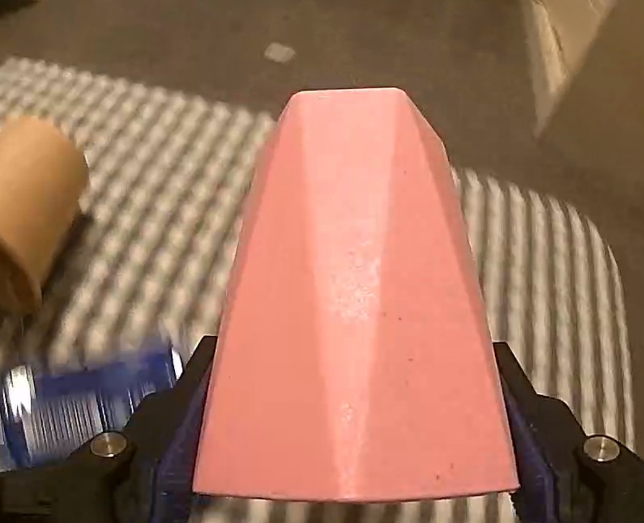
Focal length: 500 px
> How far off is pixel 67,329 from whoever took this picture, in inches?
10.4 in
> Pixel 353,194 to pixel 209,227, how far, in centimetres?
22.7 cm
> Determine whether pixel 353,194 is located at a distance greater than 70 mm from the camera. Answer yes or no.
yes
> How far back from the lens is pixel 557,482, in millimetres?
68 mm
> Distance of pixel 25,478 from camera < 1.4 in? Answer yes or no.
no
